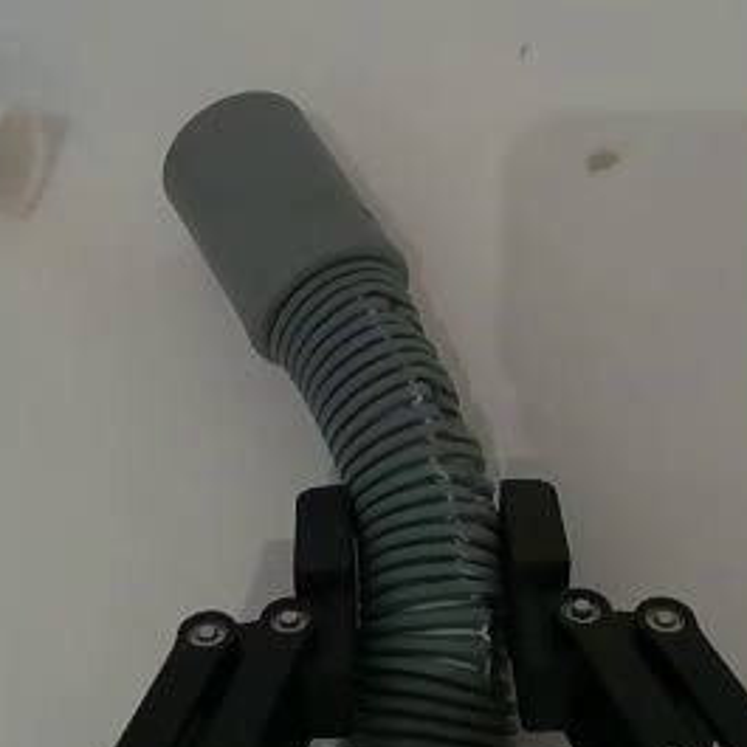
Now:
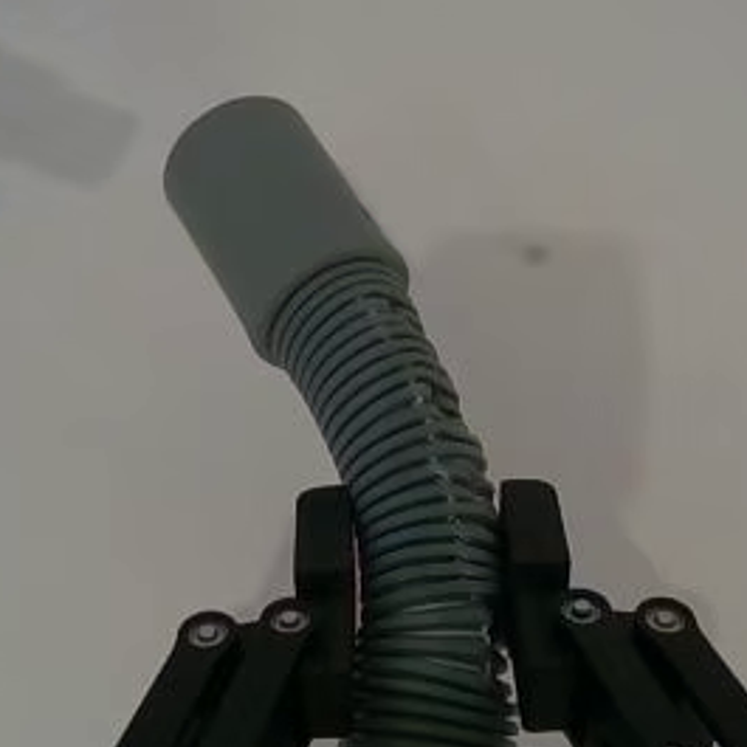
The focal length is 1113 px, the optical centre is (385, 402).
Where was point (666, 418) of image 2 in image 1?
[716, 318]
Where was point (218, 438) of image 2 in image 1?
[148, 391]
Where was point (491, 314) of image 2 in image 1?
[481, 203]
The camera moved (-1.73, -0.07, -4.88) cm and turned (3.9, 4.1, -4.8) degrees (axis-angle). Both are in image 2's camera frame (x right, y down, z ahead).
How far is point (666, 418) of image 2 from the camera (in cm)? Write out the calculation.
Same point in image 1: (716, 318)
Lens distortion: small
Corrected for the turn = (716, 318) rotated by (-3.9, -4.1, 4.8) degrees = (633, 419)
Shift in x = 633 - 666 = -33 px
Pixels from centre = 633 - 385 = 248 px
Depth = (focal length * move right - pixels from centre * move ahead) / shift = (1113 * (-1.73) - 248 * (-4.88)) / (-33) = (-1925.49 - (-1210.24)) / (-33) = -715.25 / (-33) = 21.7 cm
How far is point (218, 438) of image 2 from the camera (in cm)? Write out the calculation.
Same point in image 1: (148, 391)
Lens distortion: small
Corrected for the turn = (148, 391) rotated by (-3.9, -4.1, 4.8) degrees = (62, 444)
Shift in x = 62 - 218 = -156 px
Pixels from centre = 62 - 385 = -323 px
Depth = (focal length * move right - pixels from centre * move ahead) / shift = (1113 * (-1.73) - (-323) * (-4.88)) / (-156) = (-1925.49 - 1576.24) / (-156) = -3501.73 / (-156) = 22.4 cm
